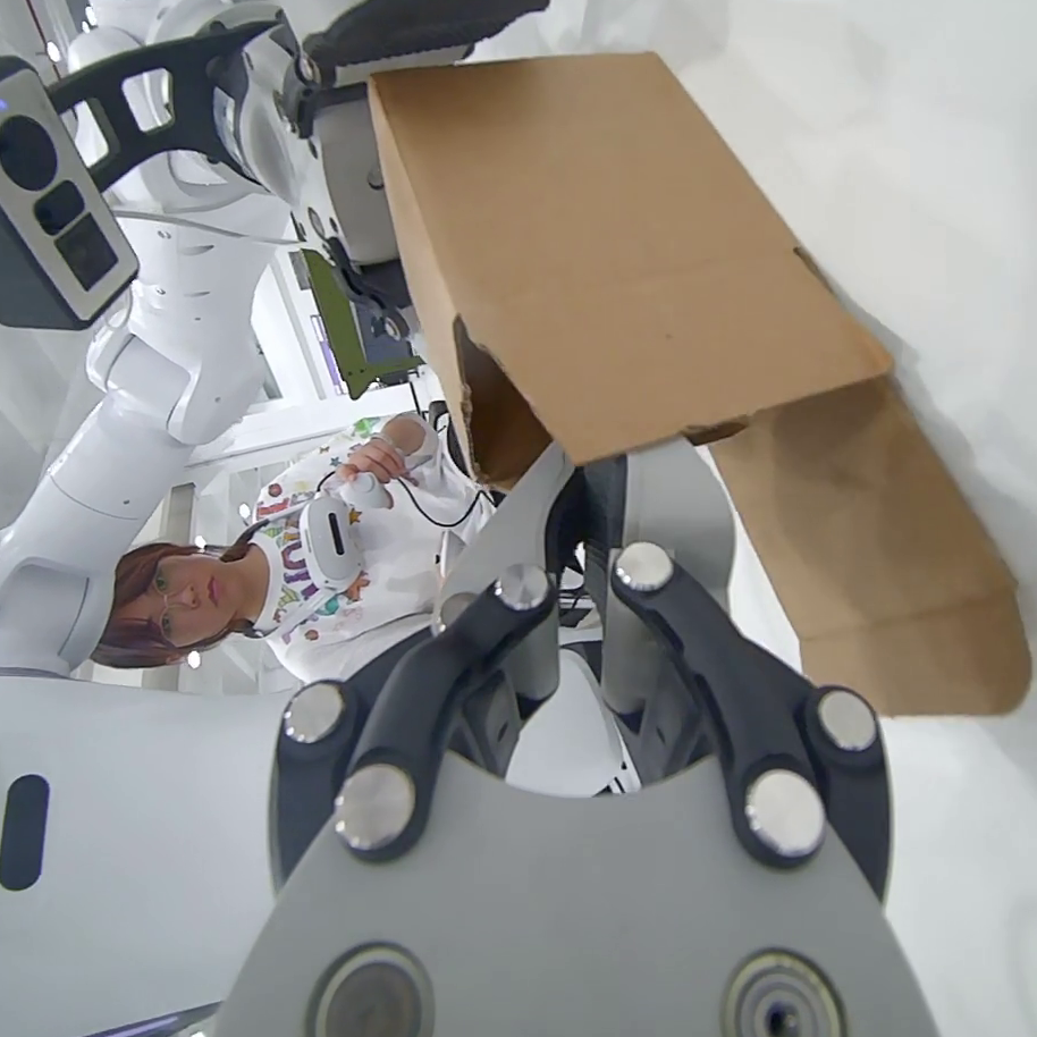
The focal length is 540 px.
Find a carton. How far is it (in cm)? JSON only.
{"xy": [606, 284], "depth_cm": 11.0}
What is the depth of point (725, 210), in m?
0.124
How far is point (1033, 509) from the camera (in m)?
0.089
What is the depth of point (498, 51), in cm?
26.7
